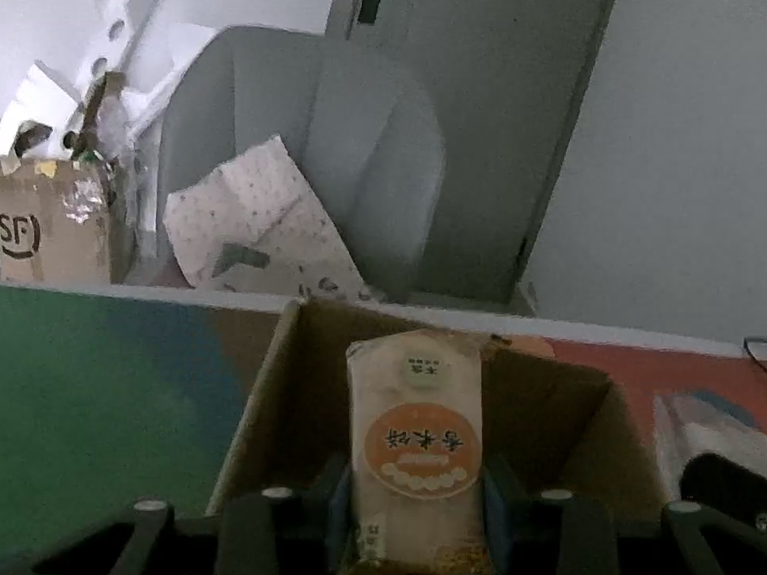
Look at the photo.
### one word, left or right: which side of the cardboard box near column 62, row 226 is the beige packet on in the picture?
right

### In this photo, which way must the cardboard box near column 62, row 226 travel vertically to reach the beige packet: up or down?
down

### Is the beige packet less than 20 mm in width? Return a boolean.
false

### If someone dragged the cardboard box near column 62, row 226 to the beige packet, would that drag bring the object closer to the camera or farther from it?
closer

